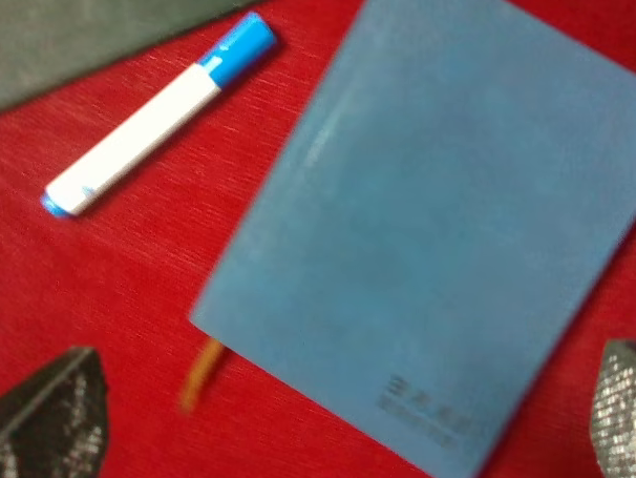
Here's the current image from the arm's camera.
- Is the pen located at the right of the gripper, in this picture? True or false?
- false
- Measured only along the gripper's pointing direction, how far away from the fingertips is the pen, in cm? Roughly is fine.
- 22 cm
